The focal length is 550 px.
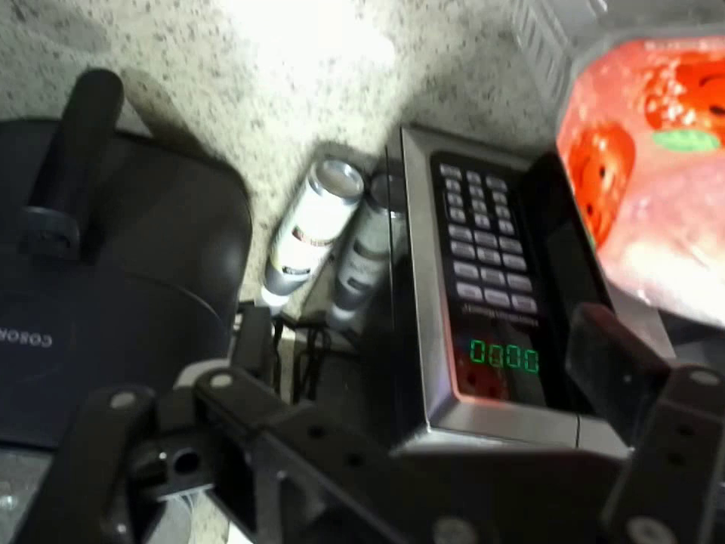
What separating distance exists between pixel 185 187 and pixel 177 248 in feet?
0.217

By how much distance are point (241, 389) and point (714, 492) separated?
80mm

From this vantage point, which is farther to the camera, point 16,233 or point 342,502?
point 16,233

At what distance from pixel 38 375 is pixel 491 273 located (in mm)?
300

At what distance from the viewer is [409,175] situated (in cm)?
43.2

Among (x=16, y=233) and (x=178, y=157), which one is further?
(x=178, y=157)

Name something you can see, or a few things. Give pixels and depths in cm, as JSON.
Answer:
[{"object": "microwave", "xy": [439, 341], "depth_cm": 32.1}, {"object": "black air fryer", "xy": [23, 303], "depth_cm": 35.6}]

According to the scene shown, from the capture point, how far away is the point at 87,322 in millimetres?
367

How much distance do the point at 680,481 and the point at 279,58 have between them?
0.424 metres

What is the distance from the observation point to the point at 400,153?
47.0 cm

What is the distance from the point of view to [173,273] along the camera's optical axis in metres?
0.423

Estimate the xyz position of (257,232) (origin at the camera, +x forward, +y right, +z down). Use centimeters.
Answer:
(59.7, -11.5, -4.3)

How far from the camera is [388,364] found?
388mm

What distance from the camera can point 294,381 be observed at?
66.5 centimetres

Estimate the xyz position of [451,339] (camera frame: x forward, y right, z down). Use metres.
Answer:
(0.323, 0.050, 0.039)

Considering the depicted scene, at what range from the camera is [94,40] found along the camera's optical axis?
1.386 ft

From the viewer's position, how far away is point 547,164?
0.442 metres

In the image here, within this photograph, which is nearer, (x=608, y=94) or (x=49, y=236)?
(x=608, y=94)
